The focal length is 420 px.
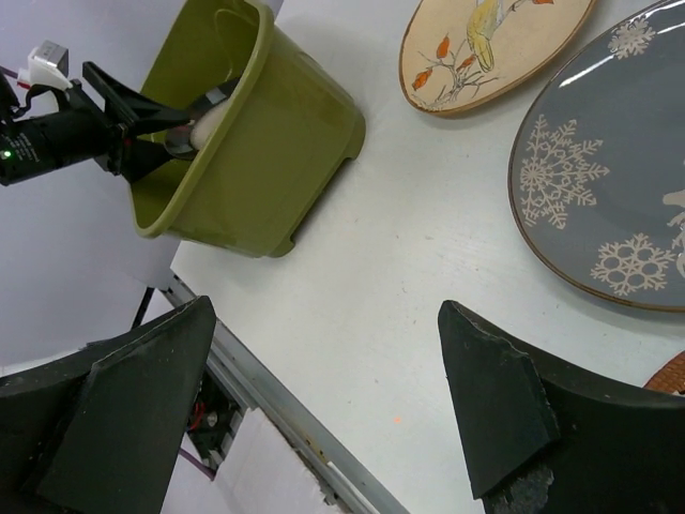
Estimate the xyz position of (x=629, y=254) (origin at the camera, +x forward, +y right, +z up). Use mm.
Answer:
(259, 180, 6)

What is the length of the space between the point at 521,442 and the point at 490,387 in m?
0.018

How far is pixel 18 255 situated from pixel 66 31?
0.367 meters

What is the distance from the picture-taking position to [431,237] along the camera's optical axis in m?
0.388

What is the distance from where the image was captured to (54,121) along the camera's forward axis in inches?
17.11

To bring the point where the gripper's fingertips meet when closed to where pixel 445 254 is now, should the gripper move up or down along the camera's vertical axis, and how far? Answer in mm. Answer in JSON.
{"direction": "up", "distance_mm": 24}

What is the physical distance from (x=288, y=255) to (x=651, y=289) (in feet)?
1.281

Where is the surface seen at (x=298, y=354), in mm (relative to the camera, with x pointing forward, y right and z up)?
(474, -51, -103)

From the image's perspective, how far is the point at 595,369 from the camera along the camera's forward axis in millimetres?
265

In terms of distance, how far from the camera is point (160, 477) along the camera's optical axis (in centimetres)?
10.8

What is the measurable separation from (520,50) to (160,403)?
15.54 inches

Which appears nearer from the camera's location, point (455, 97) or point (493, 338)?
point (493, 338)

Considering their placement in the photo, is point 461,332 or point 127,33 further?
point 127,33

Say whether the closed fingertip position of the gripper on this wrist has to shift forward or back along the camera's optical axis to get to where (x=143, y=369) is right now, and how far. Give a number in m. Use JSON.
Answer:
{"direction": "back", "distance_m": 0.051}

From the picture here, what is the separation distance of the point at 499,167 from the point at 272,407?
353 millimetres

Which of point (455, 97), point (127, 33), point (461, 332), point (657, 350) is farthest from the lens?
point (127, 33)

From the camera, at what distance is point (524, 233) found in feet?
0.983

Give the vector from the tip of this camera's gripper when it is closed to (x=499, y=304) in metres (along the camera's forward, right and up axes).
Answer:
(0.174, 0.127, -0.015)

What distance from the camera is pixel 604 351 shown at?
26.4 cm

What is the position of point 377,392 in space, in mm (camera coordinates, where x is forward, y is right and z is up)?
(381, 31, -117)

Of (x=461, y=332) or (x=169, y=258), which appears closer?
(x=461, y=332)

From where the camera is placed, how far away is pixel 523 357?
0.299ft

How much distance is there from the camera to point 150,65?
28.66 inches

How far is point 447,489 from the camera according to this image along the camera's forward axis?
0.310 metres

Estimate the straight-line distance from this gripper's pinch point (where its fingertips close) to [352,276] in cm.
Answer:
29.9

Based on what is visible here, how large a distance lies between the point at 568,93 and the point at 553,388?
12.31 inches

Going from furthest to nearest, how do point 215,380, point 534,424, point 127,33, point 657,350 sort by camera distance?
point 127,33 > point 215,380 > point 657,350 > point 534,424
